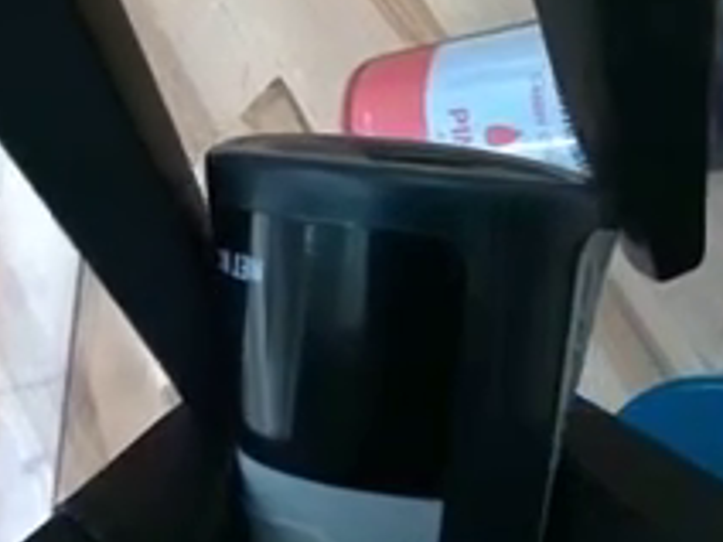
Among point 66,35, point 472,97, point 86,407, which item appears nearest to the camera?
point 66,35

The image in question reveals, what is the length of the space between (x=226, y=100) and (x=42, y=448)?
0.131m

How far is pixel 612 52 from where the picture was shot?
0.087 m

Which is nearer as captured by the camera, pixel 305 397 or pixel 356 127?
pixel 305 397

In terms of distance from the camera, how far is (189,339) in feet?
0.299

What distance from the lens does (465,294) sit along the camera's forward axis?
0.267 feet

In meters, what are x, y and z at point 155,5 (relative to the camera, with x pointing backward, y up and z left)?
(-0.314, 0.077, 0.060)

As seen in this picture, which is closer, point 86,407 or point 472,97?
point 472,97

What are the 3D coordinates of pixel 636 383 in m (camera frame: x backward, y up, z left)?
(-0.234, -0.023, -0.056)

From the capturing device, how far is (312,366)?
82 mm

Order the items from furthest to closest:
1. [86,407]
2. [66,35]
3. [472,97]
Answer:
[86,407] → [472,97] → [66,35]

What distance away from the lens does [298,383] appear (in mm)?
83

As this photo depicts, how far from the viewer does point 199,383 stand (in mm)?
92

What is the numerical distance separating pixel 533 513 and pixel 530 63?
139 millimetres

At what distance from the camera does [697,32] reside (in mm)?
88

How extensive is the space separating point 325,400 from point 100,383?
262 millimetres

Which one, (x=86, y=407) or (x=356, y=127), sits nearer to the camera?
(x=356, y=127)

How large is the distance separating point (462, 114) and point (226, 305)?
0.137 m

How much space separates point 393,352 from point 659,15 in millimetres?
34

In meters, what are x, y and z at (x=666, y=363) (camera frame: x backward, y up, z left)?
(-0.231, -0.019, -0.062)

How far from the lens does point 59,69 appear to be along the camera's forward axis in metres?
0.083

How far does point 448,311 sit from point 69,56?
0.113 feet

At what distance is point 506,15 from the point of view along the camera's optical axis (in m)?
0.249
